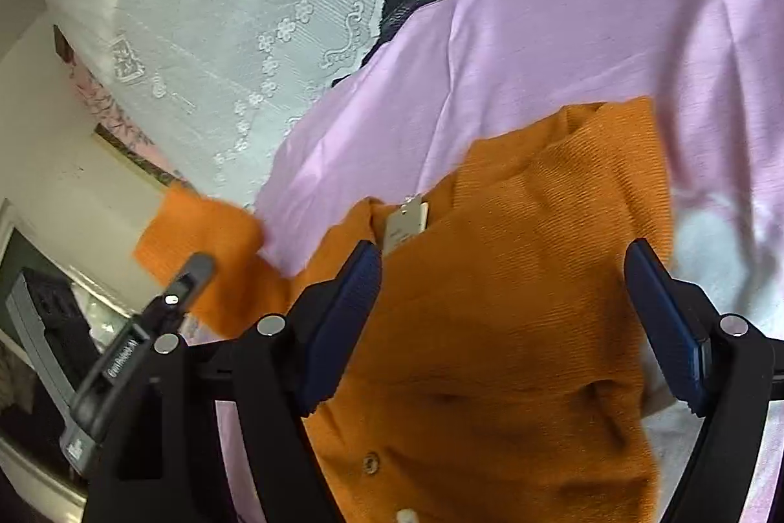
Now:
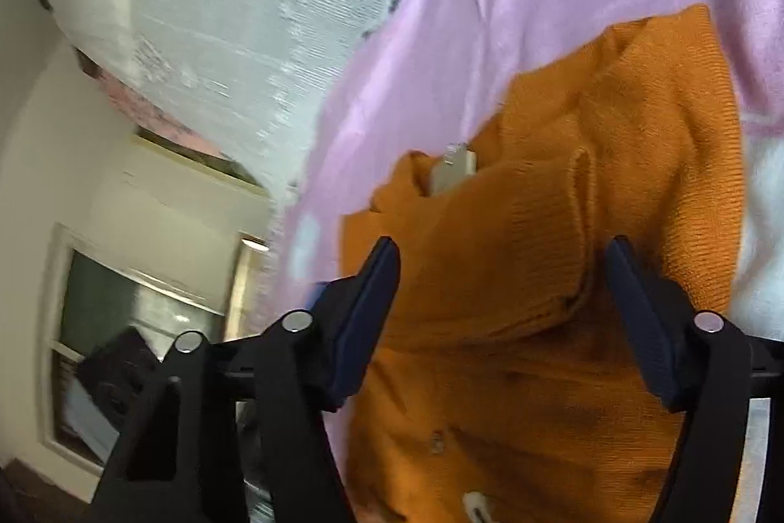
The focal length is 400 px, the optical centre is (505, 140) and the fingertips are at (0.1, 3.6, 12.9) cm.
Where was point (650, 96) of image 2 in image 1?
[595, 169]
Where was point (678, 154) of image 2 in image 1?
[614, 217]
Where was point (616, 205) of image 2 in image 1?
[556, 253]
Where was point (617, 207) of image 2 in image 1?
[557, 255]
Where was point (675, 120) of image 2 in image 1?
[614, 190]
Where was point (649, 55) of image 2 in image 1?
[597, 135]
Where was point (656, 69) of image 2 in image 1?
[602, 147]
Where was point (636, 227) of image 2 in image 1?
[573, 272]
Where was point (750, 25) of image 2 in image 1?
[683, 114]
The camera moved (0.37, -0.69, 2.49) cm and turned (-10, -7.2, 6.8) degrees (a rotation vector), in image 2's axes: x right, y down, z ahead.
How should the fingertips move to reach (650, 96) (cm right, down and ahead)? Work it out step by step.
Match in image 1: (595, 169)
Lens distortion: too large to triangulate
Estimated depth ≈ 12.9 cm
Right of the camera ≈ 4.9 cm
Down from the camera ≈ -1.5 cm
From the fingertips = (right, down, depth) - fingertips = (4.9, -1.5, 12.9) - (0.1, 3.6, 12.9) = (4.8, -5.1, 0.0) cm
Between the fingers? no
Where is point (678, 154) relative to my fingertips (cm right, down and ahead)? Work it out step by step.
Match in image 1: (614, 217)
Lens distortion: small
Corrected for the turn = (614, 217) rotated by (10, 7.2, -6.8) degrees = (673, 131)
Shift in y = 131 - 154 = -23 px
Pixels from centre = 131 - 140 = -9 px
Depth = (focal length * move down - pixels from centre * move ahead) / shift = (400 * (-0.69) - (-9) * 2.49) / (-23) = (-276 - (-22.41)) / (-23) = -253.59 / (-23) = 11.0 cm
Right of the camera ≈ 5.1 cm
Down from the camera ≈ 0.4 cm
From the fingertips = (right, down, depth) - fingertips = (5.1, 0.4, 11.0) - (0.1, 3.6, 12.9) = (5.0, -3.2, -1.9) cm
Between the fingers? no
